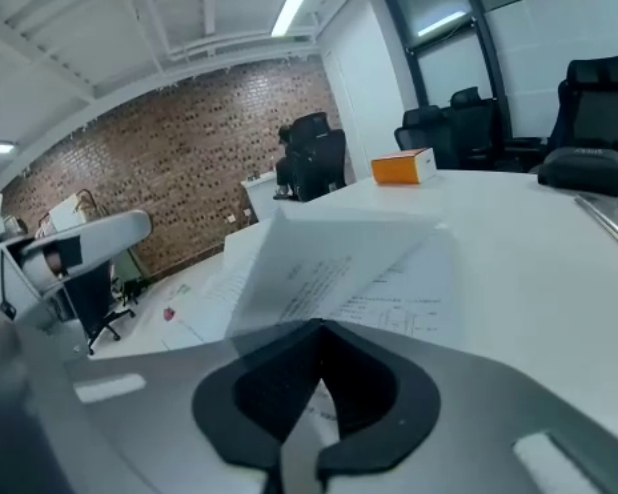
<question>am i right that the spot at column 429, row 144 is further from camera than the spot at column 233, row 185
Answer yes or no.</question>
<answer>no</answer>
<question>Distance of the spot at column 409, row 96 from the lens in m?</question>
<answer>approx. 1.65 meters</answer>
<question>which is nearer, the spot at column 155, row 209 or the spot at column 283, row 35</question>
<answer>the spot at column 283, row 35</answer>
